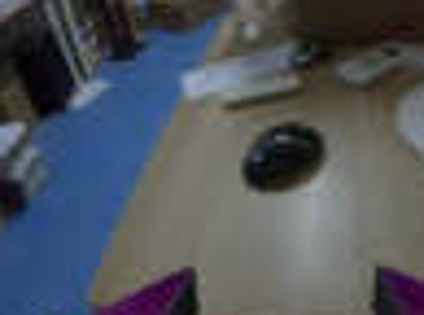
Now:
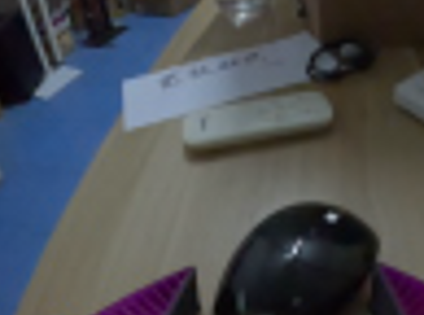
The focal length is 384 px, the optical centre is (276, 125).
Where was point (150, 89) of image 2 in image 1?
[198, 78]
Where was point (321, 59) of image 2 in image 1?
[298, 55]
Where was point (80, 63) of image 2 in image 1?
[109, 76]
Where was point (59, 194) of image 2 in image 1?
[101, 185]
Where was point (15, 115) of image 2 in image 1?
[51, 124]
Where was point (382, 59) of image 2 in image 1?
[335, 53]
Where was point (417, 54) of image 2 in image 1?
[358, 48]
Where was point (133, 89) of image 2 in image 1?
[187, 78]
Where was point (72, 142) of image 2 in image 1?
[109, 142]
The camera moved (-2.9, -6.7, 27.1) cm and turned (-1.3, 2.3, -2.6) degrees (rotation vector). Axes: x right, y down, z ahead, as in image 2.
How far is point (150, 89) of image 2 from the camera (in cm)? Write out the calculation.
Match in image 1: (198, 78)
Lens distortion: too large to triangulate
Depth ≈ 38.0 cm
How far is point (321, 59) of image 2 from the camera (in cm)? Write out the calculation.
Match in image 1: (298, 55)
Lens distortion: small
With the camera's turn undone = (298, 55) rotated by (1.3, -2.3, 2.6) degrees = (286, 47)
Shift in x = 286 - 321 = -35 px
Pixels from centre = 286 - 276 = 10 px
Depth = (focal length · move right - pixels from centre · move ahead) / shift = (384 · (-2.9) - 10 · 27.1) / (-35) = (-1113.6 - 271) / (-35) = -1384.6 / (-35) = 39.6 cm
